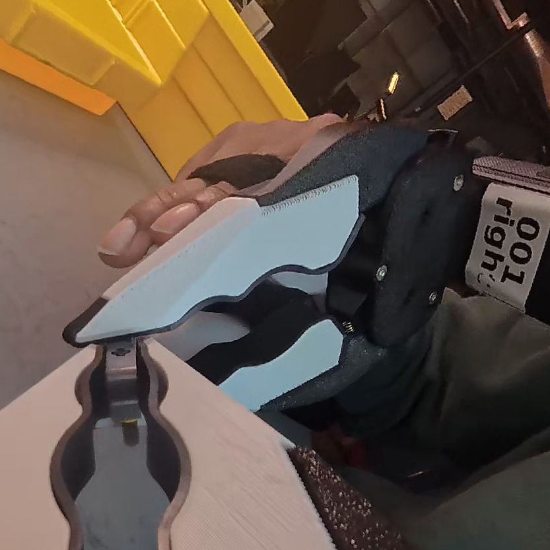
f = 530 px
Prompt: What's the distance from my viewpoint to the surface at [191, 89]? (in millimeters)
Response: Its depth is about 475 mm.

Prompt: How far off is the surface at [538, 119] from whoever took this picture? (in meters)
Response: Maybe 6.252 m.

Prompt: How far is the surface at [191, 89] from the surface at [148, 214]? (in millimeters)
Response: About 321 mm.

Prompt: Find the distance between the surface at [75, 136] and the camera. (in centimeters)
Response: It's about 37.6 cm away.

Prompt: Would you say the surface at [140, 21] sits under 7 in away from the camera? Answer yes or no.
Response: no

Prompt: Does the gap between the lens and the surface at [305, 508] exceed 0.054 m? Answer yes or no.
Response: yes

